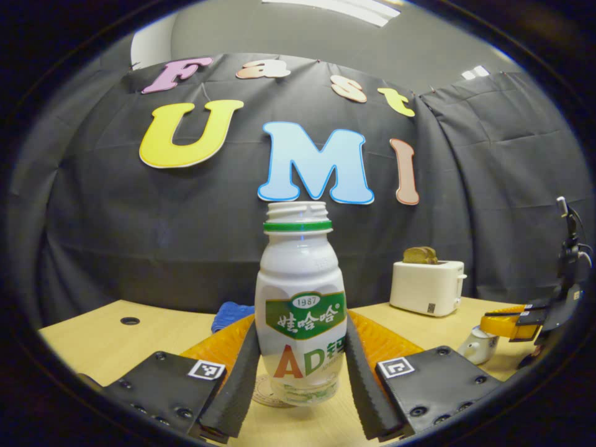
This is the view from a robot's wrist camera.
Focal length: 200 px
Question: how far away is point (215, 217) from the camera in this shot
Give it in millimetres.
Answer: Around 507 mm.

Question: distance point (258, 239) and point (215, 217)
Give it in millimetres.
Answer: Around 138 mm.

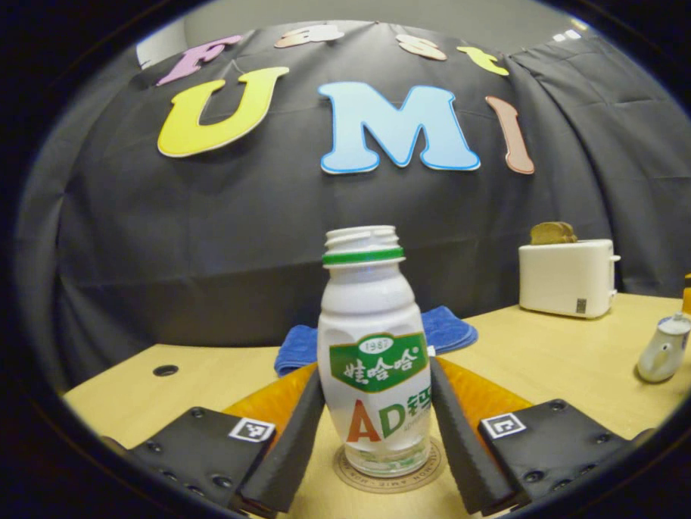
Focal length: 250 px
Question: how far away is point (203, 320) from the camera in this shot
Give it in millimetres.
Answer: Around 445 mm.

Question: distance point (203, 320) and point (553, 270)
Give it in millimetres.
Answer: Around 746 mm.

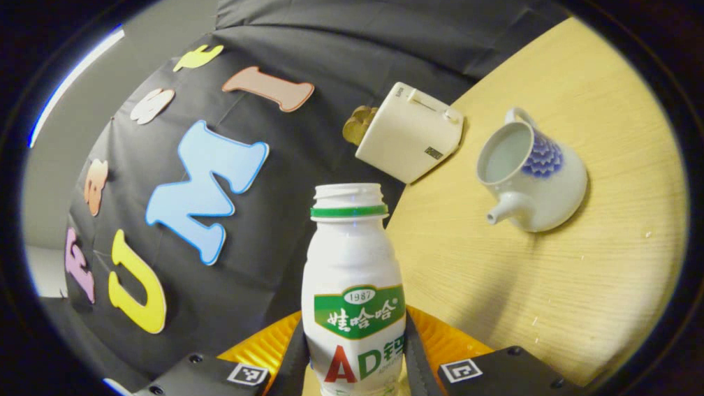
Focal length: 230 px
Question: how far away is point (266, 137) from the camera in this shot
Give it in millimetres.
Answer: Around 556 mm.

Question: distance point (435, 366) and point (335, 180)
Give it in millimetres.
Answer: Around 523 mm.

